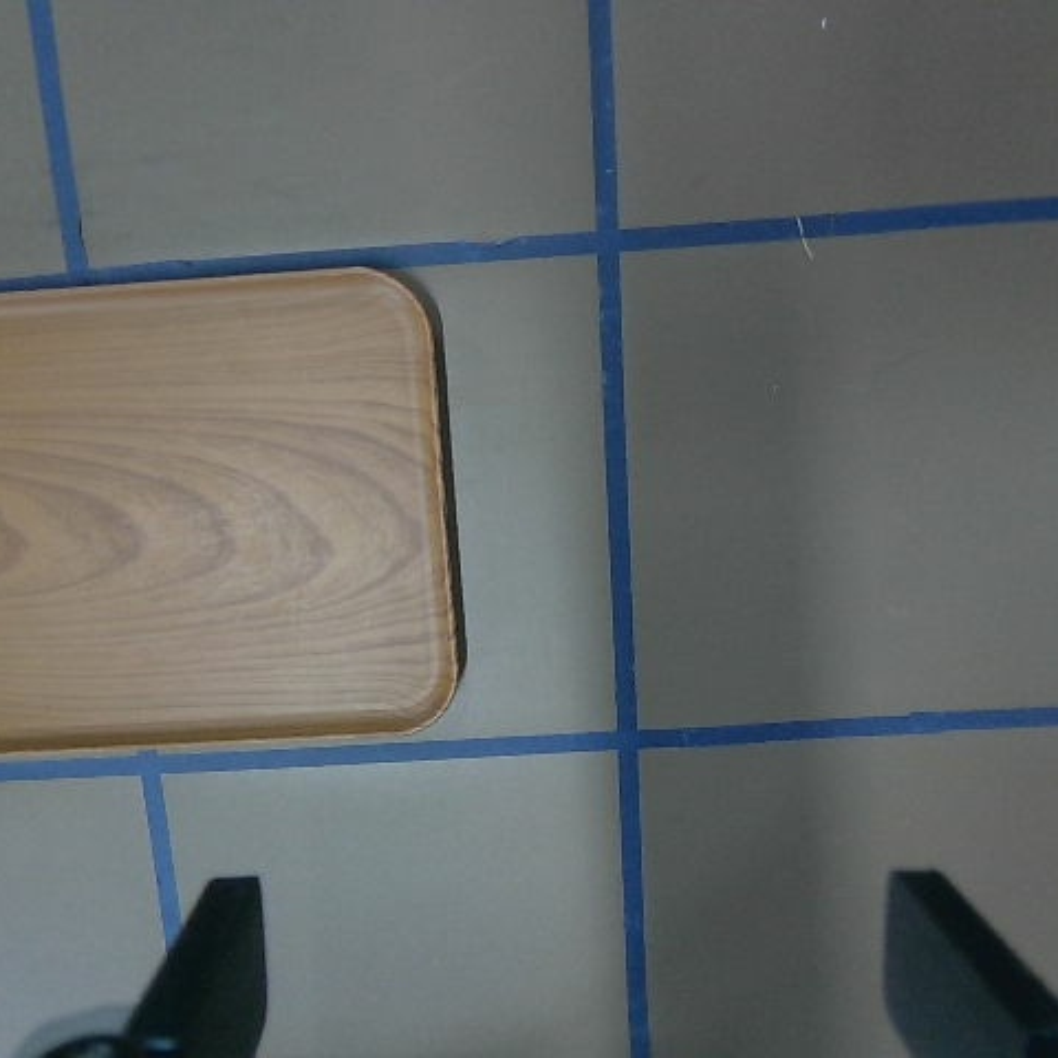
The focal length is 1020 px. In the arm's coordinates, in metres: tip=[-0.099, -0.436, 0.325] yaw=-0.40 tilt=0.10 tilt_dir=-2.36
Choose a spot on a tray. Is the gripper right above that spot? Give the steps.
Tray: at (113, 516)
Spot straight below the gripper: (542, 515)
Offset right in the picture ≈ -0.205 m
Offset up in the picture ≈ -0.001 m
Picture right, in the arm's axes = (cos(yaw), sin(yaw)) = (cos(-0.40), sin(-0.40)) = (0.921, -0.389)
Picture up, in the arm's axes = (-sin(yaw), cos(yaw)) = (0.389, 0.921)
Move = offset right × picture right + offset up × picture up = -0.205 × (0.921, -0.389) + (-0.001) × (0.389, 0.921) = (-0.189, 0.079) m
Target = tip + move = (-0.099, -0.436) + (-0.189, 0.079) = (-0.288, -0.357) m
Length of the move = √((-0.189)² + 0.079²) = 0.205 m
Lined up (within 0.02 m)? 0.205 ≥ 0.02, so no
